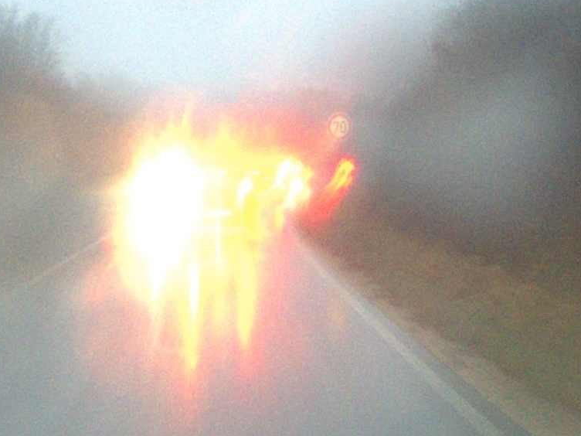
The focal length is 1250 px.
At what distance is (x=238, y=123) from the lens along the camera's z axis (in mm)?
34115

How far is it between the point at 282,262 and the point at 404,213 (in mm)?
8150

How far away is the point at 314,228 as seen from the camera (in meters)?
34.3

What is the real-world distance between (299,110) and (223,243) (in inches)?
353

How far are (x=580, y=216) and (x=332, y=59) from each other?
12889 millimetres

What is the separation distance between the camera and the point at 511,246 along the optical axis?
2607 cm

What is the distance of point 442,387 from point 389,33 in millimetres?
25422

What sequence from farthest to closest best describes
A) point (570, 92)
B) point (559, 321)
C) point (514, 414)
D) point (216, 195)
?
point (570, 92)
point (216, 195)
point (559, 321)
point (514, 414)

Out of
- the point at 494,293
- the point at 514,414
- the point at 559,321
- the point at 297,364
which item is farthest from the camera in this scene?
the point at 297,364

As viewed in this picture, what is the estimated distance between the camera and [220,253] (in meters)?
26.1

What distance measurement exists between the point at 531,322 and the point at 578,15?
16.5m

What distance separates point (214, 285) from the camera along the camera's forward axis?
2609 cm

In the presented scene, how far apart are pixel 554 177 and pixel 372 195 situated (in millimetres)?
8606

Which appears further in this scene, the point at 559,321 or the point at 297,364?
the point at 297,364

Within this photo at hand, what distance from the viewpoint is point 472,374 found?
384 inches

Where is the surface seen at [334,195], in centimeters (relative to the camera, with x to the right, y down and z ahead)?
(121, -59, 3434)

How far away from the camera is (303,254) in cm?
3425

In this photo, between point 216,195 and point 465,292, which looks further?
point 216,195

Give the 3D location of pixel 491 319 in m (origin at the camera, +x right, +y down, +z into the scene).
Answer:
(2.01, 0.97, 12.69)

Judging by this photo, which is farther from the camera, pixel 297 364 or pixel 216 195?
pixel 297 364

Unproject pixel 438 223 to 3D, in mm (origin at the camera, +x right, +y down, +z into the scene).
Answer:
(4501, 136, 38431)

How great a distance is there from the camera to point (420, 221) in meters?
34.2

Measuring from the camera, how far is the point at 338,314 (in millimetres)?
34446
